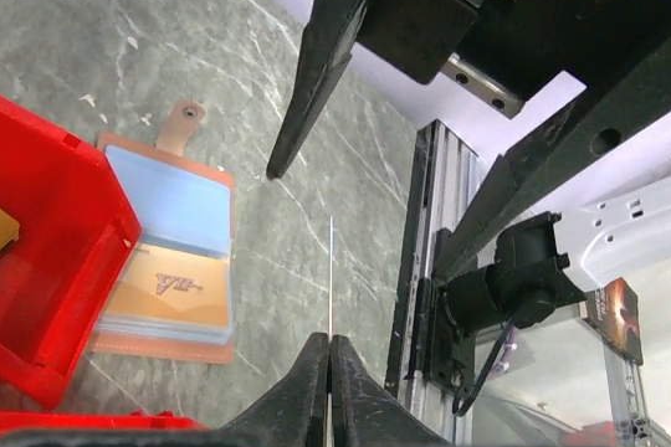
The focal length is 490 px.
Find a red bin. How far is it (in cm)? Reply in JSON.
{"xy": [15, 329], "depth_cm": 26.9}
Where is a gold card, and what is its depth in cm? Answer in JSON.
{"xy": [167, 286], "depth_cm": 32.2}
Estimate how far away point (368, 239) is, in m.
0.500
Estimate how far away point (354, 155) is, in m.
0.534
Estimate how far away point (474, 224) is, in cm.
19.2
